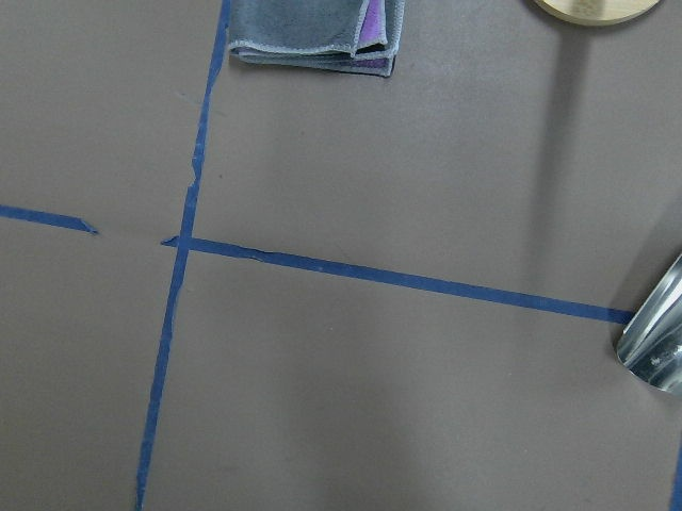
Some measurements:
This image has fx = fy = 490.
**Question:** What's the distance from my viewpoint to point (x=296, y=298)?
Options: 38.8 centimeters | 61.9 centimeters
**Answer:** 38.8 centimeters

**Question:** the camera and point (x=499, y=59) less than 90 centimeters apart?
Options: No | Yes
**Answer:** Yes

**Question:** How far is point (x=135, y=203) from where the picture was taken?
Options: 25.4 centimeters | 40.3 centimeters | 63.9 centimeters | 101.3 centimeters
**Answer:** 40.3 centimeters

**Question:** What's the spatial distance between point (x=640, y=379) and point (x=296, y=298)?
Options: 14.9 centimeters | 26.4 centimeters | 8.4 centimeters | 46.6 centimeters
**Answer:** 26.4 centimeters

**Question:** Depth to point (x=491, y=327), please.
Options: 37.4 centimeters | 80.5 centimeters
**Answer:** 37.4 centimeters

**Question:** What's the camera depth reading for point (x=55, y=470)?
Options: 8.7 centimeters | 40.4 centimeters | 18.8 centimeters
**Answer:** 40.4 centimeters

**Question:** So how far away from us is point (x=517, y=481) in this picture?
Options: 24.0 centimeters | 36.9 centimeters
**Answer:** 36.9 centimeters

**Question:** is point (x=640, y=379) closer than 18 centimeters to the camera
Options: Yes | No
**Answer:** No

